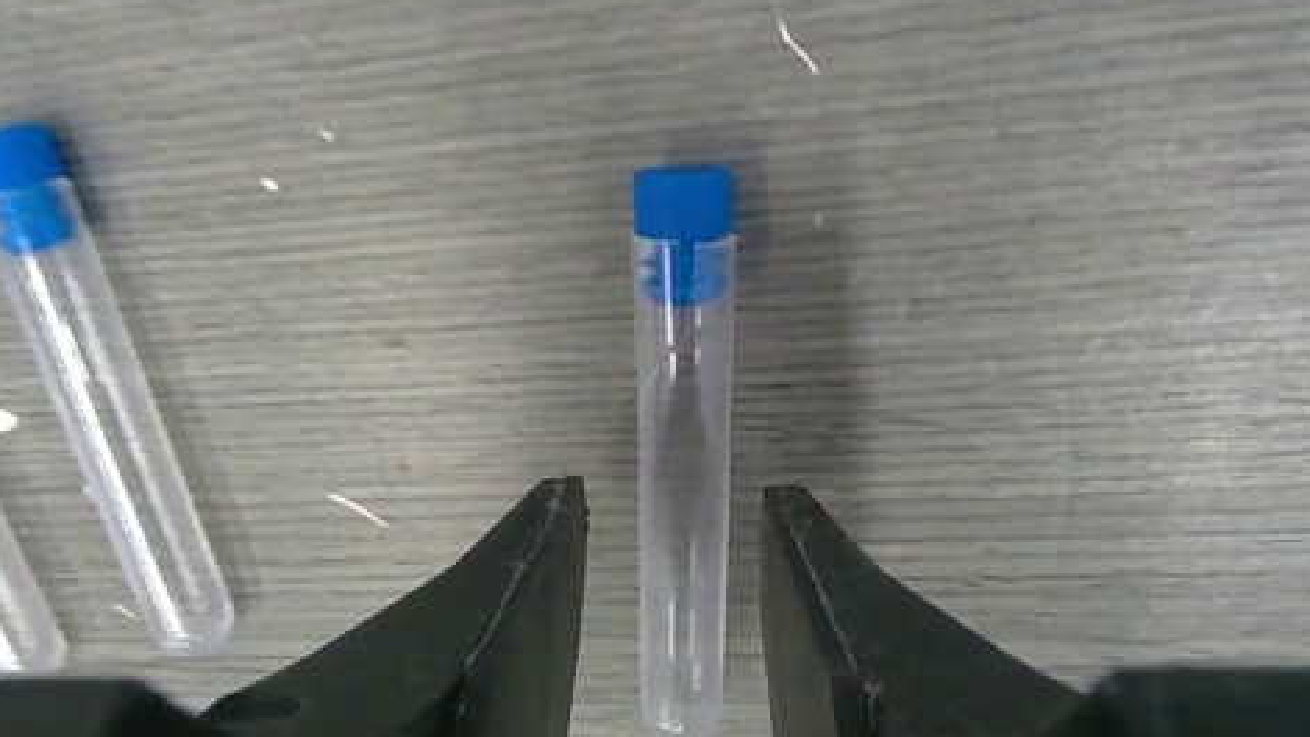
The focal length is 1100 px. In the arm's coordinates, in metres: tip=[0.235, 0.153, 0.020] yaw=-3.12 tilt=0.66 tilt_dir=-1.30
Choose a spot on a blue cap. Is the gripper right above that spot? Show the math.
Blue cap: at (680, 198)
Where the gripper would land: (682, 485)
Offset right in the picture ≈ 0.002 m
Offset up in the picture ≈ 0.042 m
Picture right, in the arm's axes = (cos(yaw), sin(yaw)) = (cos(-3.12), sin(-3.12)) = (-1.000, -0.022)
Picture up, in the arm's axes = (-sin(yaw), cos(yaw)) = (0.022, -1.000)
Move = offset right × picture right + offset up × picture up = 0.002 × (-1.000, -0.022) + 0.042 × (0.022, -1.000) = (-0.001, -0.042) m
New position = tip + move = (0.235, 0.153) + (-0.001, -0.042) = (0.234, 0.111) m
Length of the move = √((-0.001)² + (-0.042)²) = 0.042 m
Lined up (within 0.02 m)? 0.042 ≥ 0.02, so no
